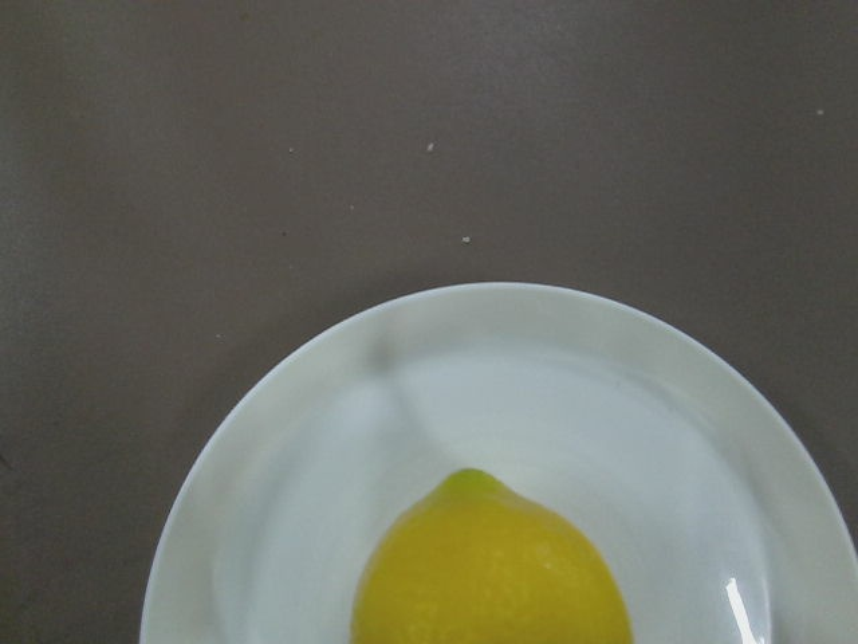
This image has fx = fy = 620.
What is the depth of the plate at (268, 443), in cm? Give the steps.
Physical size ≈ 17.2 cm
Edges: (195, 463), (813, 463)
Size in pixels = 813 − 195 = 618 px
Depth = focal length × physical size / size in pixels = 620 × 17.2 / 618 = 17.3 cm
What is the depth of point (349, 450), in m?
0.180
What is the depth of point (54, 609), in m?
0.179
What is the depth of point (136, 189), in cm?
20.2
